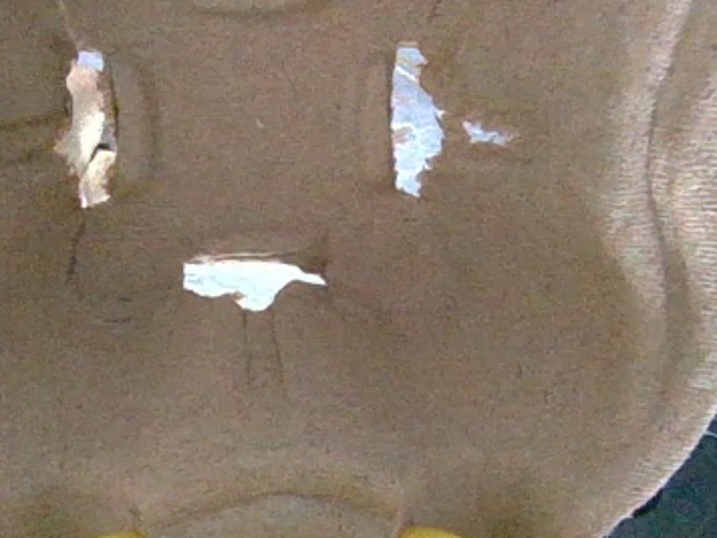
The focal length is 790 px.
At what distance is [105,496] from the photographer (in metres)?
0.09

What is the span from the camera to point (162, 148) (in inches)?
3.99

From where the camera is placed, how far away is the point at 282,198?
106mm

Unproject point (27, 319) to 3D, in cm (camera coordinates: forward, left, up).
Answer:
(9.4, 4.1, -0.6)

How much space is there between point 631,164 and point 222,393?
2.08 inches

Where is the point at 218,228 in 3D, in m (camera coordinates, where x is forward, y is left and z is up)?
(0.105, 0.019, 0.005)

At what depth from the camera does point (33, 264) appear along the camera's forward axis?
0.10 meters

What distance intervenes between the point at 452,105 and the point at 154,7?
0.127 ft

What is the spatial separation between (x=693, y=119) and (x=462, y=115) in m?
0.03

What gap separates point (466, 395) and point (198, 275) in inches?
1.51

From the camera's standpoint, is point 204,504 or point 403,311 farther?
point 403,311

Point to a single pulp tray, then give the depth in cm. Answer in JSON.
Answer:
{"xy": [224, 93], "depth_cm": 10.1}

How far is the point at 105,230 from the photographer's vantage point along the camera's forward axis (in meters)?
0.10

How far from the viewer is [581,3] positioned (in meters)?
0.09

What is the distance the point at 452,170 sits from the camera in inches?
3.98

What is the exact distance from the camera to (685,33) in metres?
0.08
